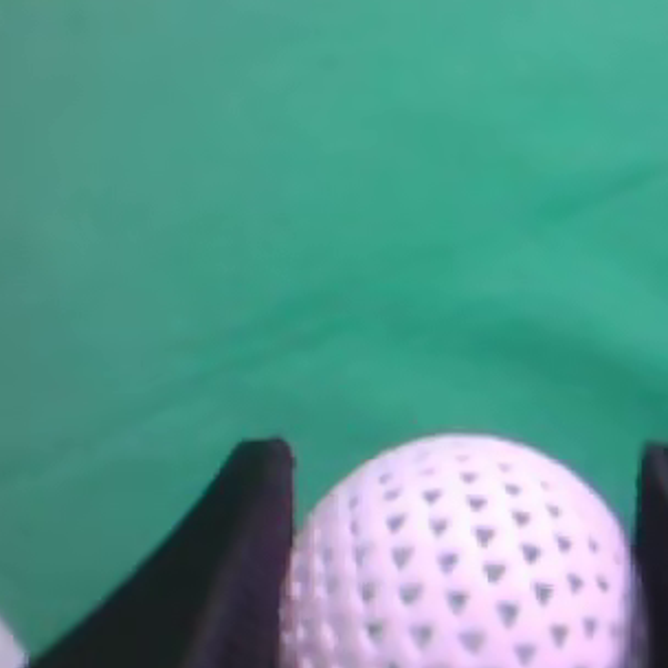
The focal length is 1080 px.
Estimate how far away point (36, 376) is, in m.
0.280
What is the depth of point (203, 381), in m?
0.278
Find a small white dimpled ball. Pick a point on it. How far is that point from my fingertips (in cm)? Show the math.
Where the fingertips would meet: pixel (473, 531), depth ≈ 12.0 cm
Small white dimpled ball: pixel (464, 633), depth ≈ 9.6 cm
Ahead = object depth - fingertip depth = 9.6 - 12.0 = -2.4 cm
Right of the fingertips ≈ -0.1 cm
Down from the fingertips ≈ 0.3 cm
Total distance = sqrt(ahead^2 + right^2 + down^2) = sqrt((-2.4)^2 + (-0.1)^2 + 0.3^2) = 2.4 cm
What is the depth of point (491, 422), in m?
0.272
